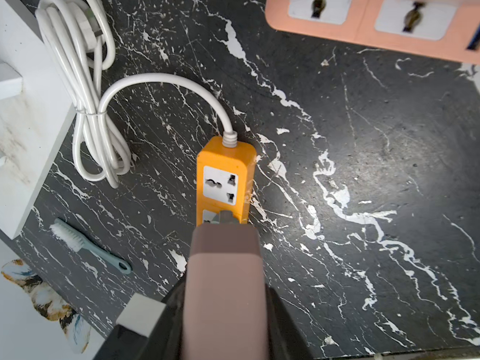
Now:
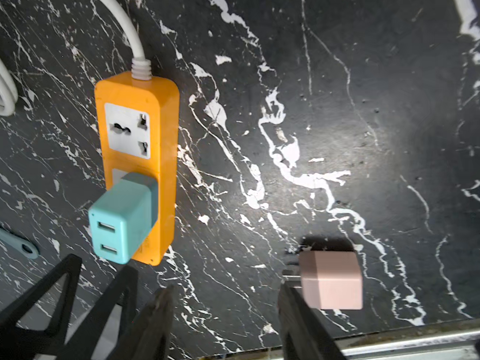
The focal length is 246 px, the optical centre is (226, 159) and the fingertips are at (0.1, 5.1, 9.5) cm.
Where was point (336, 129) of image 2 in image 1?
[381, 179]
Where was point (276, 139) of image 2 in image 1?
[329, 186]
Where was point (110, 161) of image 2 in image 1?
[202, 205]
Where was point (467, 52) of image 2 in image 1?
out of view
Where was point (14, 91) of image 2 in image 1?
[129, 158]
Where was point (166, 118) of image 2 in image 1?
[248, 175]
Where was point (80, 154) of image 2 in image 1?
[169, 197]
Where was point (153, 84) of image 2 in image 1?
[238, 150]
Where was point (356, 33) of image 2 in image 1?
[392, 110]
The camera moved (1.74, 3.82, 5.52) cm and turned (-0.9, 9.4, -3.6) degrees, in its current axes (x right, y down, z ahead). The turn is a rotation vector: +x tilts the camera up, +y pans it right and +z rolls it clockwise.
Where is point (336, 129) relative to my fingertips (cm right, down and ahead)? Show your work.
Same point in image 1: (381, 179)
Lens distortion: small
With the camera's turn undone = (381, 179) rotated by (0.9, -9.4, 3.6) degrees = (328, 181)
Disparity in y = 181 - 129 = 52 px
Pixels from centre = 181 - 159 = 22 px
Depth = (focal length * move down - pixels from centre * move ahead) / disparity = (246 * 3.82 - 22 * 5.52) / 52 = (939.72 - 121.44) / 52 = 818.28 / 52 = 15.7 cm
Right of the camera = (x - centre x) * depth / focal length = (336 - 226) * 15.7 / 246 = 7.0 cm
Down from the camera = (y - centre y) * depth / focal length = (129 - 159) * 15.7 / 246 = -1.9 cm
Offset = (right, down, depth) - fingertips = (7.0, -1.9, 15.7) - (0.1, 5.1, 9.5) = (6.9, -7.0, 6.2) cm
Between the fingers? no
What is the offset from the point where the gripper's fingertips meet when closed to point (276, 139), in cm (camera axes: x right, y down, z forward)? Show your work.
Same point in image 1: (329, 186)
Lens distortion: small, but non-square pixels can throw off triangulation
Depth by eye ≈ 18.0 cm
Right of the camera = (x - centre x) * depth / focal length = (276 - 226) * 18.0 / 246 = 3.7 cm
Down from the camera = (y - centre y) * depth / focal length = (139 - 159) * 18.0 / 246 = -1.5 cm
Offset = (right, down, depth) - fingertips = (3.7, -1.5, 18.0) - (0.1, 5.1, 9.5) = (3.6, -6.6, 8.5) cm
Between the fingers? no
